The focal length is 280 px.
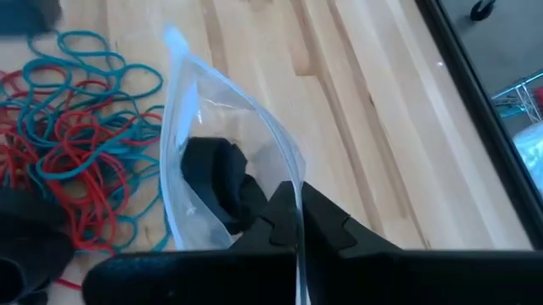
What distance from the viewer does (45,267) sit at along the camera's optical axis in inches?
6.44

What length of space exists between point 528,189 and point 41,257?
46.2cm

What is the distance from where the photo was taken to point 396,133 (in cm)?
31.3

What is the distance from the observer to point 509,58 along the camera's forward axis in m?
1.69

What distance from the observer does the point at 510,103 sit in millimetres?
1155

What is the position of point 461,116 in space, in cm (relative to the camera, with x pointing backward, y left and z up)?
(-35.0, -24.5, 4.5)

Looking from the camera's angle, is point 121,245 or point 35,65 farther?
point 35,65

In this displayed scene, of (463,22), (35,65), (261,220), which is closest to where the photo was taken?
(261,220)

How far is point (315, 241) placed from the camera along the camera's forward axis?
0.244ft

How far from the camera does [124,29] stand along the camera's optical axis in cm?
26.6

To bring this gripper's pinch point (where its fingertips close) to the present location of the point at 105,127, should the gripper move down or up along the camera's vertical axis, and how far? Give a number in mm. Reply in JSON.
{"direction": "up", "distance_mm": 38}

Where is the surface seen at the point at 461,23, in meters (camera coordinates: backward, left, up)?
(-1.694, -1.193, 0.799)

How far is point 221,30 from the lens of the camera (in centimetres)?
29.6

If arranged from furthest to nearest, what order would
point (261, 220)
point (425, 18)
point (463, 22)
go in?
point (463, 22), point (425, 18), point (261, 220)

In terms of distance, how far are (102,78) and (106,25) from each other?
2.35 inches

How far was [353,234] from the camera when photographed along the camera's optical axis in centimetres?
6.6

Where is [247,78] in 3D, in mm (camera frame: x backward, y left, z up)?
(-285, 24, 76)

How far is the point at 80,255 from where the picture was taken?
0.20 metres

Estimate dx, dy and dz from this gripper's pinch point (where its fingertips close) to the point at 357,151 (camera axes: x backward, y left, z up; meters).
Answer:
(-0.182, -0.082, 0.019)

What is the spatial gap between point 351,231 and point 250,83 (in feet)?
0.78

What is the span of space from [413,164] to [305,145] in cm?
13.0

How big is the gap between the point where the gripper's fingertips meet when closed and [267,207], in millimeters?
31

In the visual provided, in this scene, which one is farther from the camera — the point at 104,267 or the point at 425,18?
the point at 425,18

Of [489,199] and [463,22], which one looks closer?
[489,199]

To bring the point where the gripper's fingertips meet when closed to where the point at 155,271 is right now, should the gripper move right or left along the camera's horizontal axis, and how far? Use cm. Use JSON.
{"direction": "left", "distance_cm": 2.5}

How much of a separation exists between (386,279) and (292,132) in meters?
0.24

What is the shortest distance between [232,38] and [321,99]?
118 mm
